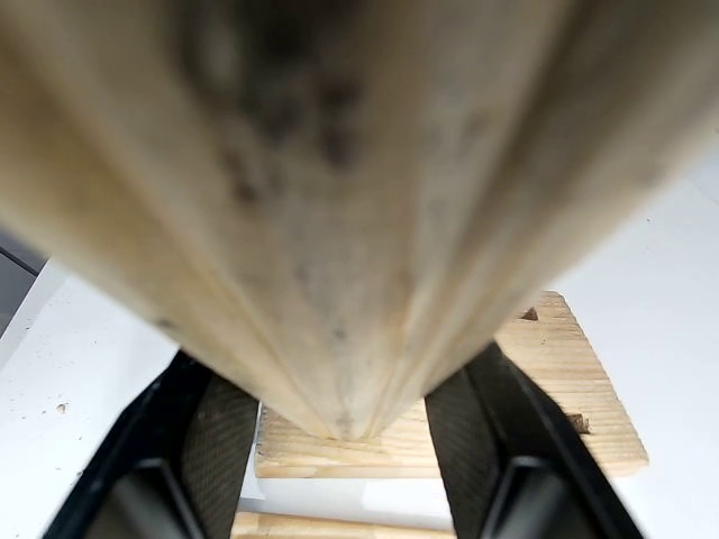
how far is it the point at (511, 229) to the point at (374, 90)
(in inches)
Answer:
0.9 in
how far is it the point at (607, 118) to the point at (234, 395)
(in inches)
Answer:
3.0 in
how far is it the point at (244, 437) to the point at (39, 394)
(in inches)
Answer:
8.4 in
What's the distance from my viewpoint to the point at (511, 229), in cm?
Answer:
4.2 cm
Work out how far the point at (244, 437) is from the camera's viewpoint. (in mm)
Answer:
80 mm
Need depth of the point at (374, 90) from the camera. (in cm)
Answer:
3.3 cm
